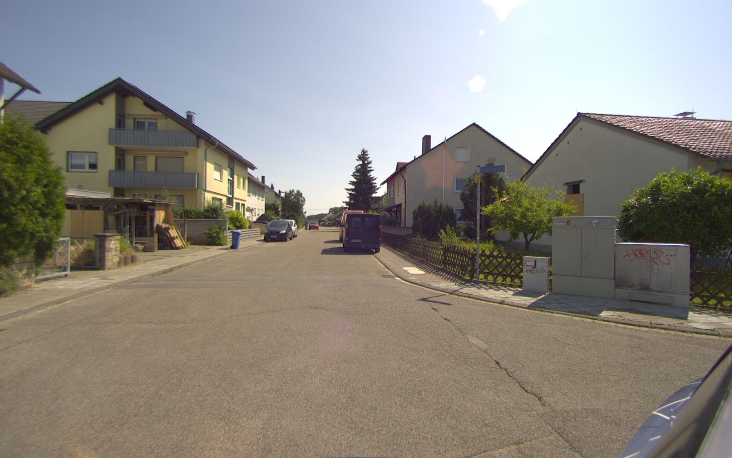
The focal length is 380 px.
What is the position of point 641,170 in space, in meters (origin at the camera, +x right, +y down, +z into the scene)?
(9.86, -1.83, 13.34)

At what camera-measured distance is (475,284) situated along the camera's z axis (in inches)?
350

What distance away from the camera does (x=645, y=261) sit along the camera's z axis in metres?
7.16

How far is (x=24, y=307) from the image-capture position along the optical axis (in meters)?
6.39

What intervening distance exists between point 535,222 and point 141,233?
690 inches

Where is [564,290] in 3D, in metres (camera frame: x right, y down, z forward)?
(4.29, 1.33, 8.01)

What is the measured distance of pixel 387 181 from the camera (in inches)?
1823

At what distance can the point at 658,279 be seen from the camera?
7.03m

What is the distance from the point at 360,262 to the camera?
14197 mm

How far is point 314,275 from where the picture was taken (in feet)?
34.0

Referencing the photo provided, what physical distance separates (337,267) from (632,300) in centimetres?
781

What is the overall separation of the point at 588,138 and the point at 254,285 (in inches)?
586

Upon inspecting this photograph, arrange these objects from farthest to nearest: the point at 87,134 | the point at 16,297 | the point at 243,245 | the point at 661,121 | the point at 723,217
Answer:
the point at 87,134, the point at 243,245, the point at 661,121, the point at 723,217, the point at 16,297

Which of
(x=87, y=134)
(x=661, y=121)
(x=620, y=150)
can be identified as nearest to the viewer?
(x=620, y=150)

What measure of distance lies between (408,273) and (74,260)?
9609mm

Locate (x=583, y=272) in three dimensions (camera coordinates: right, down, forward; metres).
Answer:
(4.57, 0.94, 7.78)

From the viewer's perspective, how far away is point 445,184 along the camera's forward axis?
3377 centimetres

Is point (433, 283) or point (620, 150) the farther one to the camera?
point (620, 150)

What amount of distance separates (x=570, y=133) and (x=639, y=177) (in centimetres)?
439

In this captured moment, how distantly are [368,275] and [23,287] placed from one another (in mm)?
7662

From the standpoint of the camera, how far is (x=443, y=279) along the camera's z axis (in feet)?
31.6

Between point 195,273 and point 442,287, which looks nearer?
point 442,287

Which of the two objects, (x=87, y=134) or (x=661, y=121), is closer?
(x=661, y=121)
